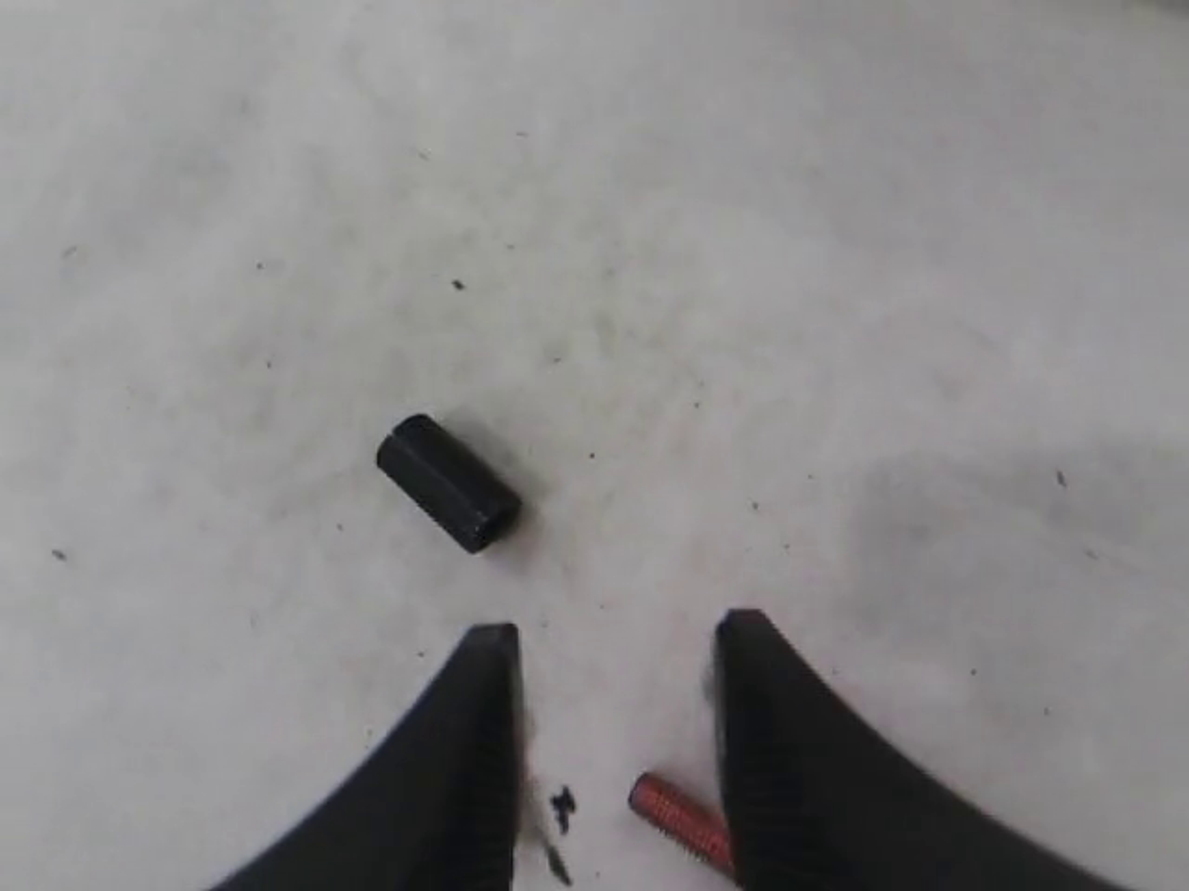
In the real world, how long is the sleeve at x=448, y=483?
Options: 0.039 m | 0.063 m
0.039 m
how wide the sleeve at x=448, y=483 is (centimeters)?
1.9 cm
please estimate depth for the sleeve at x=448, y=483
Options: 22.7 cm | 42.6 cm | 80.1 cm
22.7 cm
